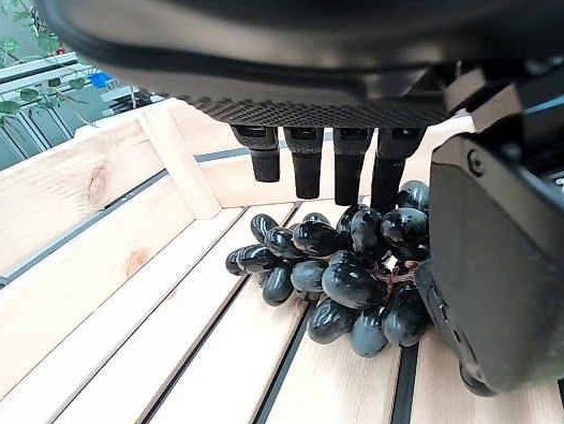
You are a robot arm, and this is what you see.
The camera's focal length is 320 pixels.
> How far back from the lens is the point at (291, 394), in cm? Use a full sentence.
The point at (291, 394) has a depth from the camera of 18.2 centimetres.
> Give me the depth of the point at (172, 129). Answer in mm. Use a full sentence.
From the viewpoint of this photo, the point at (172, 129) is 379 millimetres away.
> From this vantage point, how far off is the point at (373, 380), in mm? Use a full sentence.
Looking through the camera, the point at (373, 380) is about 172 millimetres away.
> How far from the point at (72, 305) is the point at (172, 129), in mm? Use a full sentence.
Measured point to point, the point at (172, 129) and the point at (72, 305) are 196 millimetres apart.
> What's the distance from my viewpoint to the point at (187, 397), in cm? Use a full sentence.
The point at (187, 397) appears at a camera distance of 20.5 centimetres.
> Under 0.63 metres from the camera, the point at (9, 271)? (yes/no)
yes
